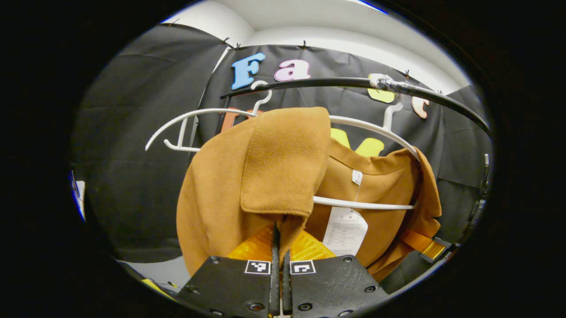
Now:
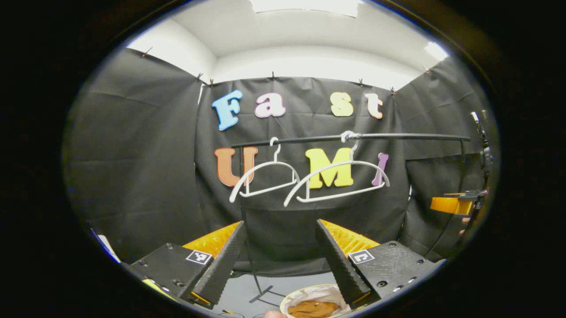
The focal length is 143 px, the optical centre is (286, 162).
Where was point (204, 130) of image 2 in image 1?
[217, 88]
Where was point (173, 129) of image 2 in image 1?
[180, 84]
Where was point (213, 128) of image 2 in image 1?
[226, 87]
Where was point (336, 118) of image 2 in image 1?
[371, 101]
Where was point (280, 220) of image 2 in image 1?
hidden
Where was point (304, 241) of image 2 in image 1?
hidden
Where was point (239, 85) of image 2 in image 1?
[264, 49]
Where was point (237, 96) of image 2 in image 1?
[258, 58]
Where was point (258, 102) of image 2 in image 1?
[281, 66]
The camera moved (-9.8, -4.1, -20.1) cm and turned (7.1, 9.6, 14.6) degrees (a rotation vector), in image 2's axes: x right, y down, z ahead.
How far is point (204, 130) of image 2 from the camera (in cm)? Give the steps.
In image 1: (217, 88)
Lens distortion: too large to triangulate
Depth by eye: about 87.7 cm
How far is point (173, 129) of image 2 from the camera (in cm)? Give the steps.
In image 1: (180, 84)
Lens distortion: too large to triangulate
Depth by eye: about 65.3 cm
